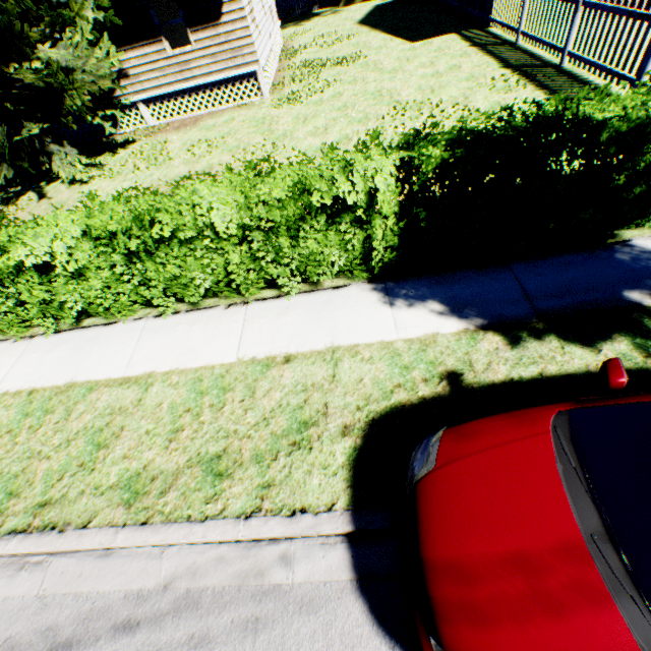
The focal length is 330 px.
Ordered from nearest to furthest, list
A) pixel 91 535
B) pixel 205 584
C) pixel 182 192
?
pixel 205 584, pixel 91 535, pixel 182 192

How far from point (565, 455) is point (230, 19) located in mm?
15252

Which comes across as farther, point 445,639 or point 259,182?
point 259,182

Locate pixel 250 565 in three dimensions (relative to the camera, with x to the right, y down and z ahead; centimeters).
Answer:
(-71, 227, 309)

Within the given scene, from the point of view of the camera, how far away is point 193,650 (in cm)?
277

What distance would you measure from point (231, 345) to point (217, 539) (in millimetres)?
2413

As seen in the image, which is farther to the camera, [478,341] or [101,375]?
[101,375]

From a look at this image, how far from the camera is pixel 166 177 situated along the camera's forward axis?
967 centimetres

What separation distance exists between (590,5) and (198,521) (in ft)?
44.0

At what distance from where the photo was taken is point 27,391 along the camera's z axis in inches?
195

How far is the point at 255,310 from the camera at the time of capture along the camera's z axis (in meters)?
5.14

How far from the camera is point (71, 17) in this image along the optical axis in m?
8.97

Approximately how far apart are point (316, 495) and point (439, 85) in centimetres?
1206

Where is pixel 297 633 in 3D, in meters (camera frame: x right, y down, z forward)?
(-0.23, 2.57, 2.71)

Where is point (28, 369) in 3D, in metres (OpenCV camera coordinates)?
(-4.80, 0.72, 5.27)

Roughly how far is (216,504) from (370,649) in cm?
184

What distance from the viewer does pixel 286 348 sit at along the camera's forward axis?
4535 millimetres

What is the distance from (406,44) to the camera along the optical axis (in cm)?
1418

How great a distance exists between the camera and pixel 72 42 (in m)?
9.36

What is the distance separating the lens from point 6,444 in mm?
4398

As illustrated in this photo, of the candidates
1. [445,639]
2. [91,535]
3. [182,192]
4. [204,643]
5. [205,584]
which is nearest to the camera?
[445,639]

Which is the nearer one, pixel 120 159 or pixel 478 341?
pixel 478 341

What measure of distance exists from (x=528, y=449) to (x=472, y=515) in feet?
1.97
